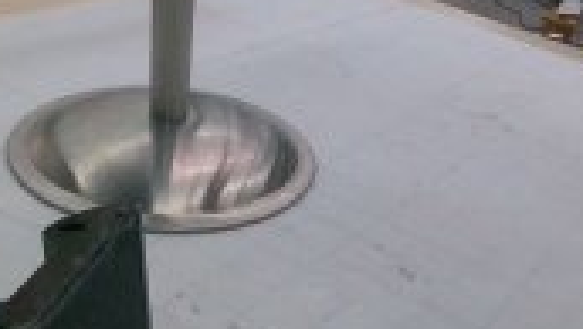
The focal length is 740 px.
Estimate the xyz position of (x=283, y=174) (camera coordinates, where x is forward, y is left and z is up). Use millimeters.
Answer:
(361, 4, -5)

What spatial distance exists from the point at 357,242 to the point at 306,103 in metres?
0.147

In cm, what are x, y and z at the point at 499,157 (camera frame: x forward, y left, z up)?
(41.9, -12.0, 0.4)

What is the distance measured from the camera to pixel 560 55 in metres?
0.614

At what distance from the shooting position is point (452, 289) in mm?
301

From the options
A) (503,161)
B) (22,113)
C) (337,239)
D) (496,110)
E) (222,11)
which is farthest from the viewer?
(222,11)

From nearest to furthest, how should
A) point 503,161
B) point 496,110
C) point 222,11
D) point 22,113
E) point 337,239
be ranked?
1. point 337,239
2. point 22,113
3. point 503,161
4. point 496,110
5. point 222,11

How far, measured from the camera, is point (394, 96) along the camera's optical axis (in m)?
0.480

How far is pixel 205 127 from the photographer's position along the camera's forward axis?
1.258 ft

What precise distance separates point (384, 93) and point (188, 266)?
232 millimetres

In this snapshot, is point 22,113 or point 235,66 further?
point 235,66

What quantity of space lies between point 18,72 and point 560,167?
0.316m

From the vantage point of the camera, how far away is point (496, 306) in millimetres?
293

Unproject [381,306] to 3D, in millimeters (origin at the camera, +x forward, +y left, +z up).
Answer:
(284, -35, -56)

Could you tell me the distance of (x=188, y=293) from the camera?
278 millimetres

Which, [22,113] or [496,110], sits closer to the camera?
[22,113]

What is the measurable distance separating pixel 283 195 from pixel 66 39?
22.2cm

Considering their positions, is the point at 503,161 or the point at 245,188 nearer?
the point at 245,188

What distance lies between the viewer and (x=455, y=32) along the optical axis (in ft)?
2.057

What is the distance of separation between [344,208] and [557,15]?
266.5cm

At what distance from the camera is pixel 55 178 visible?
1.076ft

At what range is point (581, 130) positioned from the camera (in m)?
0.475

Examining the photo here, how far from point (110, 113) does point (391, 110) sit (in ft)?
0.568
